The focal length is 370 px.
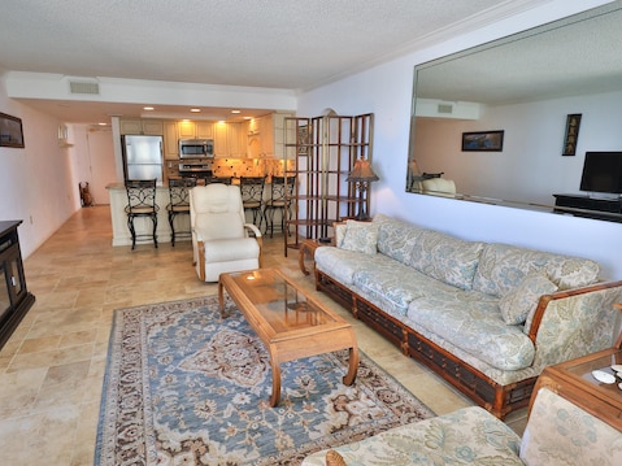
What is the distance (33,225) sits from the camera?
5.28 m

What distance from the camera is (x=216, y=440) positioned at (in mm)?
1836

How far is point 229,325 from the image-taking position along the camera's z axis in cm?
308

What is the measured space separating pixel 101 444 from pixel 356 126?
4.07 metres

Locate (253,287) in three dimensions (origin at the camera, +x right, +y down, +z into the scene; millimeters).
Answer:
(-453, 427, 2913)

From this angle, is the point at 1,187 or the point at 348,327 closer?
the point at 348,327

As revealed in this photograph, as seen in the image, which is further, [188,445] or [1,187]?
[1,187]

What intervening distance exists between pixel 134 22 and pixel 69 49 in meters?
1.21

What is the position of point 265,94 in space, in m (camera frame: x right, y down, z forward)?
(-0.75, -2.27, 6.07)

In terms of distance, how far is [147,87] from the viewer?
17.1 ft

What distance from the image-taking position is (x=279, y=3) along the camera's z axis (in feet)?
8.41

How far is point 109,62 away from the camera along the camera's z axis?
409 centimetres

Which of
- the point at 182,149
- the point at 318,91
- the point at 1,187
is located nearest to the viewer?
the point at 1,187

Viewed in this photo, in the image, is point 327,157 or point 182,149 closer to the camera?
point 327,157

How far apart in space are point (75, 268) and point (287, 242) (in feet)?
9.26

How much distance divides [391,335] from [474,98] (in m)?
2.03

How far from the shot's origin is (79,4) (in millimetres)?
2509

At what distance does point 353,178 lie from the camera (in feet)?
13.9

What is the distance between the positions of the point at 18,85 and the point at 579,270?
6201 mm

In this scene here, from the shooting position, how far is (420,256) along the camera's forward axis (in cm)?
327

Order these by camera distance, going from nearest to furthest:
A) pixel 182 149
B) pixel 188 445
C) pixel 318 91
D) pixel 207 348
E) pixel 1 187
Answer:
pixel 188 445
pixel 207 348
pixel 1 187
pixel 318 91
pixel 182 149

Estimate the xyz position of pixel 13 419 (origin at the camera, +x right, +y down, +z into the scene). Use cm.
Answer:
(-160, 101, 192)

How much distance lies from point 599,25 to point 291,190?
4493 mm
